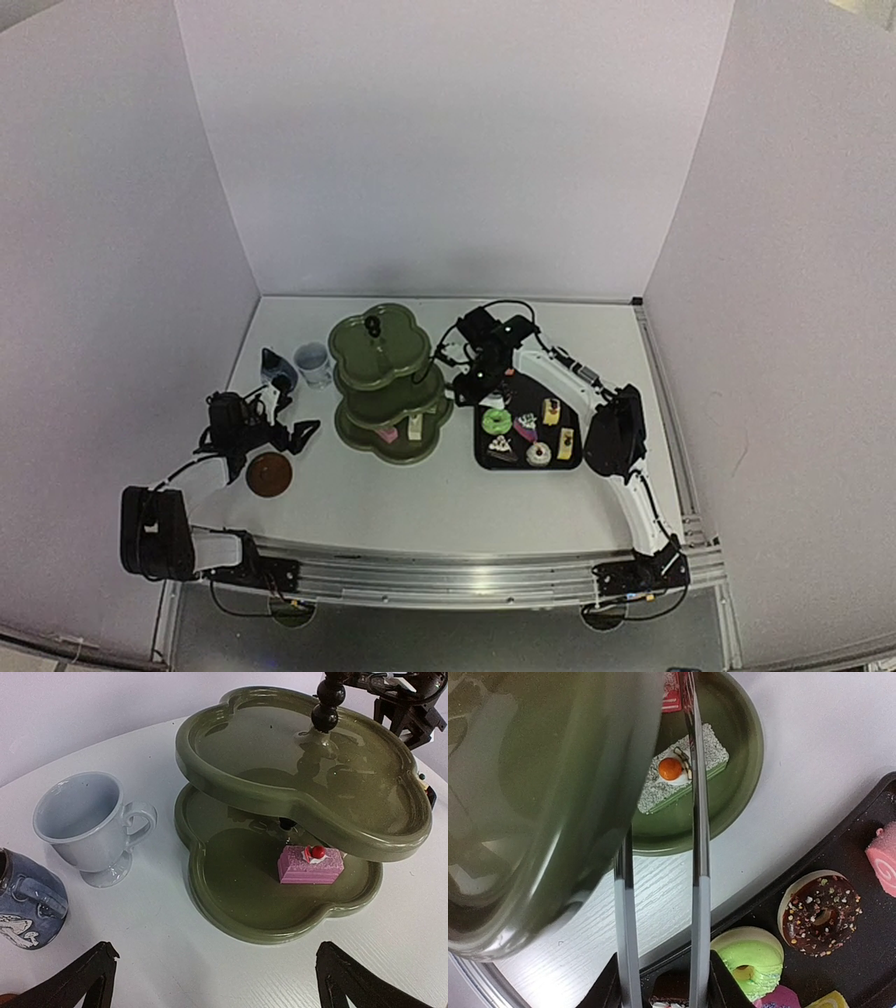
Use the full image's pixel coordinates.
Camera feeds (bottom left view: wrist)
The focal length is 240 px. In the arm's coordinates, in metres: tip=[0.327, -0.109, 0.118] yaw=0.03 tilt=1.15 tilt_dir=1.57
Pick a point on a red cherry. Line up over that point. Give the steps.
Red cherry: at (318, 852)
Spot straight below the gripper: (207, 982)
Gap right in the image: about 0.107 m
Gap up in the image: about 0.114 m
Image right, in the arm's axes = (cos(yaw), sin(yaw)) = (cos(0.03), sin(0.03)) = (1.000, 0.030)
Image up, in the arm's axes = (-sin(yaw), cos(yaw)) = (-0.030, 1.000)
Move = gap right * image right + gap up * image up = 0.107 * (1.000, 0.030) + 0.114 * (-0.030, 1.000) = (0.104, 0.117) m
Target = tip + move = (0.327, -0.109) + (0.104, 0.117) = (0.431, 0.008) m
Distance to move = sqrt(0.104^2 + 0.117^2) = 0.157 m
Lined up before the move (within 0.02 m)? 0.157 >= 0.02, so no
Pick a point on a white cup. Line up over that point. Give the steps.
White cup: at (87, 823)
Spot straight below the gripper: (207, 982)
Gap right in the image: about -0.133 m
Gap up in the image: about 0.139 m
Image right, in the arm's axes = (cos(yaw), sin(yaw)) = (cos(0.03), sin(0.03)) = (1.000, 0.030)
Image up, in the arm's axes = (-sin(yaw), cos(yaw)) = (-0.030, 1.000)
Move = gap right * image right + gap up * image up = -0.133 * (1.000, 0.030) + 0.139 * (-0.030, 1.000) = (-0.137, 0.135) m
Target = tip + move = (0.327, -0.109) + (-0.137, 0.135) = (0.190, 0.026) m
Distance to move = sqrt((-0.137)^2 + 0.135^2) = 0.192 m
Lined up before the move (within 0.02 m)? 0.192 >= 0.02, so no
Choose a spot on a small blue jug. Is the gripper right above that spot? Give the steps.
Small blue jug: at (24, 896)
Spot straight below the gripper: (207, 982)
Gap right in the image: about -0.160 m
Gap up in the image: about 0.039 m
Image right, in the arm's axes = (cos(yaw), sin(yaw)) = (cos(0.03), sin(0.03)) = (1.000, 0.030)
Image up, in the arm's axes = (-sin(yaw), cos(yaw)) = (-0.030, 1.000)
Move = gap right * image right + gap up * image up = -0.160 * (1.000, 0.030) + 0.039 * (-0.030, 1.000) = (-0.161, 0.034) m
Target = tip + move = (0.327, -0.109) + (-0.161, 0.034) = (0.166, -0.075) m
Distance to move = sqrt((-0.161)^2 + 0.034^2) = 0.165 m
Lined up (within 0.02 m)? 0.165 >= 0.02, so no
